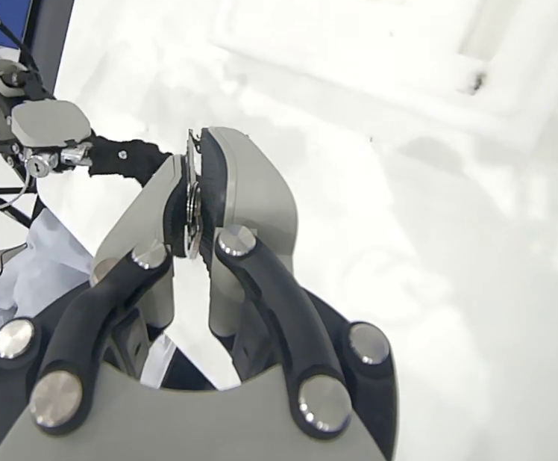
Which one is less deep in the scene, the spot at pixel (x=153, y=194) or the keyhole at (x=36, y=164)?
The spot at pixel (x=153, y=194)
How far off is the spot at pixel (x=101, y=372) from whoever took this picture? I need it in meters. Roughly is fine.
Approximately 0.06 m
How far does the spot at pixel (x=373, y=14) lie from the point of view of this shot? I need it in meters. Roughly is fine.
Approximately 0.29 m
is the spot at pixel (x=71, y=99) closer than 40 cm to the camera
No
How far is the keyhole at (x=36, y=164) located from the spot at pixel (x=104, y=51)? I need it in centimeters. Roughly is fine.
Approximately 39 cm
